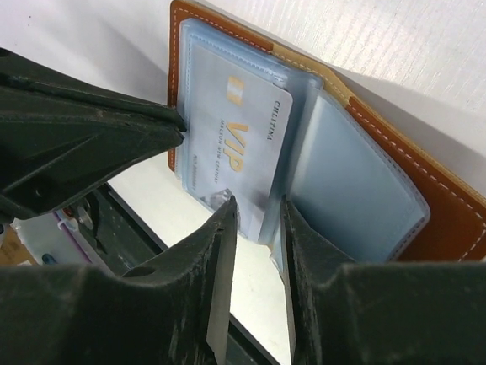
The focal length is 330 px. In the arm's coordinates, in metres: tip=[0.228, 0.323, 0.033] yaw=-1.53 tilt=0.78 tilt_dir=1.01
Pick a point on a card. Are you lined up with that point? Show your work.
Card: at (237, 111)
Where the gripper would land, going straight down: (265, 203)
Error right in the picture: about -0.013 m
Error up in the picture: about 0.042 m
Picture right, in the arm's axes = (cos(yaw), sin(yaw)) = (cos(-1.53), sin(-1.53)) = (0.041, -0.999)
Picture up, in the arm's axes = (-sin(yaw), cos(yaw)) = (0.999, 0.041)
Move = error right * picture right + error up * picture up = -0.013 * (0.041, -0.999) + 0.042 * (0.999, 0.041) = (0.041, 0.015) m
New position = tip + move = (0.228, 0.323) + (0.041, 0.015) = (0.269, 0.338) m
Length of the move = sqrt(0.041^2 + 0.015^2) = 0.044 m
Lined up (within 0.02 m)? 0.044 >= 0.02, so no
